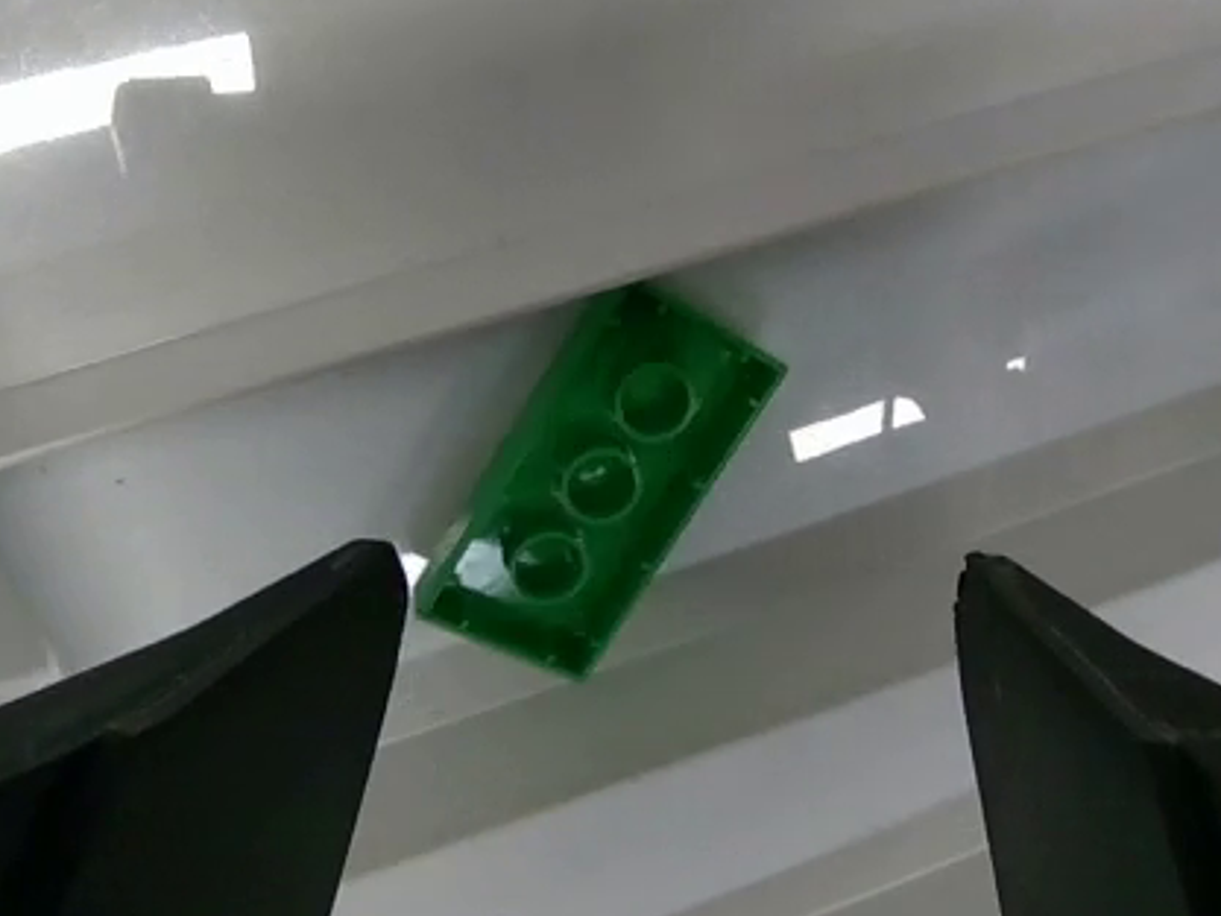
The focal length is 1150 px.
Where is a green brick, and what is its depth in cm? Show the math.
Position in the image: (651, 390)
Endpoints: (495, 647), (702, 313)
Apparent size = sqrt((702 - 495)**2 + (647 - 313)**2) = 393 px
True size ~ 6.4 cm
Depth = focal length * true size / apparent size = 1150 * 6.4 / 393 = 18.7 cm
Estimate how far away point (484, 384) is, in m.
0.185
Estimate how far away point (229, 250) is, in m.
0.166
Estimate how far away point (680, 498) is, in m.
0.190
